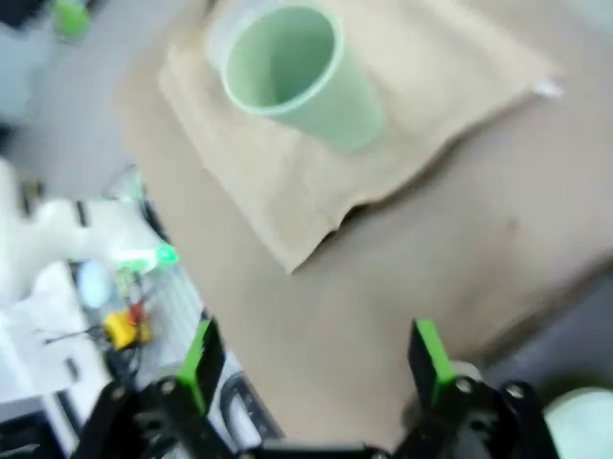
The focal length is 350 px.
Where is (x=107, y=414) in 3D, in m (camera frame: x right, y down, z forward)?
(-0.057, 0.050, 0.078)

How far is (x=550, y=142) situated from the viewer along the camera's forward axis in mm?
265

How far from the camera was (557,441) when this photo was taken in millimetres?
210

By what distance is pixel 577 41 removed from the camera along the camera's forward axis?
0.800ft

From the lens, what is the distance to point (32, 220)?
0.432m

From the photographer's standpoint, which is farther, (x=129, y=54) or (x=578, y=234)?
(x=129, y=54)

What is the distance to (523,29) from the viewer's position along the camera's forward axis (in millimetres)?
271

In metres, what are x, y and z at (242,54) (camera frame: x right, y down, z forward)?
(-0.049, -0.133, 0.226)

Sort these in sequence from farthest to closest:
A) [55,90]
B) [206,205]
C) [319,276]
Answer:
[55,90]
[206,205]
[319,276]

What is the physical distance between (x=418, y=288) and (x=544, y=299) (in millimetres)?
126

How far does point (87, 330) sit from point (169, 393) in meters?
0.858

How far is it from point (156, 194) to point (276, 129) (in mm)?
228

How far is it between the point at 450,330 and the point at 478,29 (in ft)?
1.023

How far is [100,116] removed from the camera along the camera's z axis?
6.856ft

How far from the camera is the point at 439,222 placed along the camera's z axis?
1.031 feet

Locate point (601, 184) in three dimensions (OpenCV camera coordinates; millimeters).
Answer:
(273, -51, 243)

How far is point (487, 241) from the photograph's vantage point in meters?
0.294

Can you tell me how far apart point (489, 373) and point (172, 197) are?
1.485 ft

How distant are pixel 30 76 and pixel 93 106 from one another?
4.701 ft

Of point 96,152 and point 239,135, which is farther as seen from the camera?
point 96,152

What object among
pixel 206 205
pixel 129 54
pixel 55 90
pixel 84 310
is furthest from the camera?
pixel 55 90

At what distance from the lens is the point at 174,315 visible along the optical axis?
2.172ft

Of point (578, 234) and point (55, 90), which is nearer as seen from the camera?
point (578, 234)
